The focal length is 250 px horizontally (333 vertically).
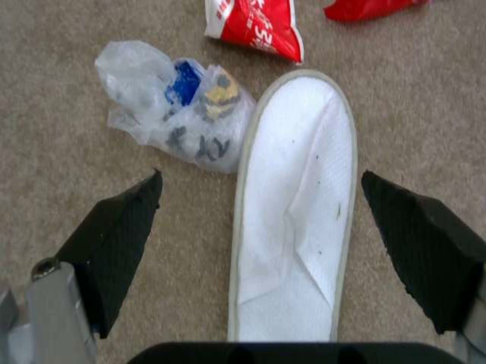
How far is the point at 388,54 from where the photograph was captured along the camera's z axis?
0.933 feet

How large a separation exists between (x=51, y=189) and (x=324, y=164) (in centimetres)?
27.0

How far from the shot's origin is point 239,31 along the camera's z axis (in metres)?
0.250

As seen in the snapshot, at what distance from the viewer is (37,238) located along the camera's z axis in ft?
0.772

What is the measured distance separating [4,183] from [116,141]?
11.7 centimetres

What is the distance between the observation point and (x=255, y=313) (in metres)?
0.189

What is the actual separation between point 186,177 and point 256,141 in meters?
0.079

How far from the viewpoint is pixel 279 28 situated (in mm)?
261

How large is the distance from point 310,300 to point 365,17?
0.816 ft

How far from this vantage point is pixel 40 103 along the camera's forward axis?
0.278 m

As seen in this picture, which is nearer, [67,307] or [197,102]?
[67,307]

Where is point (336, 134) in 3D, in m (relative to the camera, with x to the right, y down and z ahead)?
(0.083, -0.032, 0.218)

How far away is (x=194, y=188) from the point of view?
9.67 inches

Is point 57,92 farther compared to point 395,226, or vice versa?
point 57,92

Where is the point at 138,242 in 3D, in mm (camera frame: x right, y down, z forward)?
(-40, 17, 92)

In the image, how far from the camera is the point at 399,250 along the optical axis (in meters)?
0.093

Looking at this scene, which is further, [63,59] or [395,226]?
[63,59]
